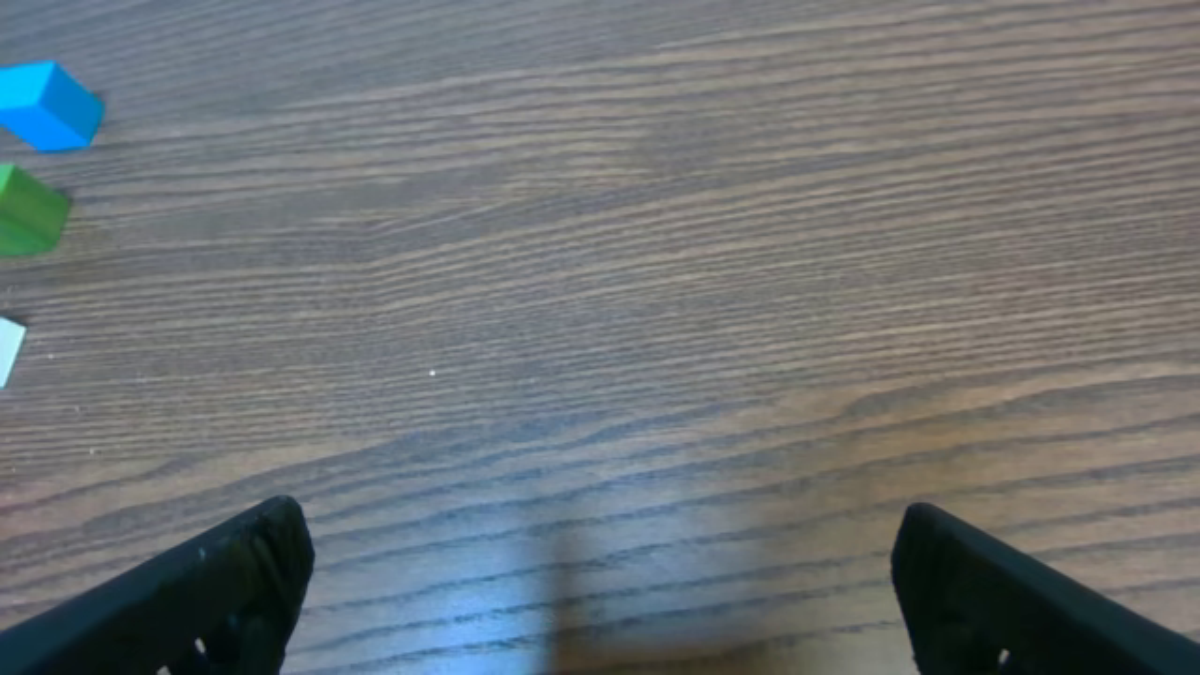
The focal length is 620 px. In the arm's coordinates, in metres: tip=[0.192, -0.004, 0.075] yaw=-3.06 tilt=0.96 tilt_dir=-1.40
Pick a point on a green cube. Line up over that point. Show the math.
Green cube: pixel (34, 207)
Spot straight below the gripper: (638, 584)
Offset right in the picture ≈ -0.250 m
Offset up in the picture ≈ 0.143 m
Picture right, in the arm's axes = (cos(yaw), sin(yaw)) = (cos(-3.06), sin(-3.06)) = (-0.997, -0.082)
Picture up, in the arm's axes = (-sin(yaw), cos(yaw)) = (0.082, -0.997)
Move = offset right × picture right + offset up × picture up = -0.250 × (-0.997, -0.082) + 0.143 × (0.082, -0.997) = (0.261, -0.122) m
New position = tip + move = (0.192, -0.004) + (0.261, -0.122) = (0.453, -0.126) m
Length of the move = √(0.261² + (-0.122)²) = 0.288 m
Lined up already (within 0.02 m)? 0.288 ≥ 0.02, so no
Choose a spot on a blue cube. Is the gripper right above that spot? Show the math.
Blue cube: pixel (51, 111)
Spot straight below the gripper: (638, 584)
Offset right in the picture ≈ -0.261 m
Offset up in the picture ≈ 0.194 m
Picture right, in the arm's axes = (cos(yaw), sin(yaw)) = (cos(-3.06), sin(-3.06)) = (-0.997, -0.082)
Picture up, in the arm's axes = (-sin(yaw), cos(yaw)) = (0.082, -0.997)
Move = offset right × picture right + offset up × picture up = -0.261 × (-0.997, -0.082) + 0.194 × (0.082, -0.997) = (0.276, -0.172) m
New position = tip + move = (0.192, -0.004) + (0.276, -0.172) = (0.468, -0.176) m
Length of the move = √(0.276² + (-0.172)²) = 0.325 m
Lined up (within 0.02 m)? 0.325 ≥ 0.02, so no
